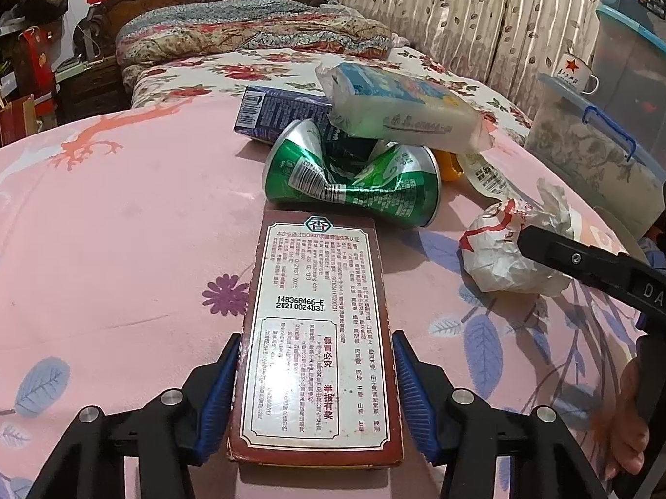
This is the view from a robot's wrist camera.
Give the depth of the blue carton relative to the camera. Round it.

The camera is 22 cm from the blue carton.

Give the depth of the brown box relative to the camera. Round it.

The camera is 11 cm from the brown box.

Give the depth of the tissue pack relative to the camera. Round it.

The camera is 16 cm from the tissue pack.

Give the depth of the pink bedspread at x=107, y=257 relative to the camera. Round it.

The camera is 15 cm from the pink bedspread.

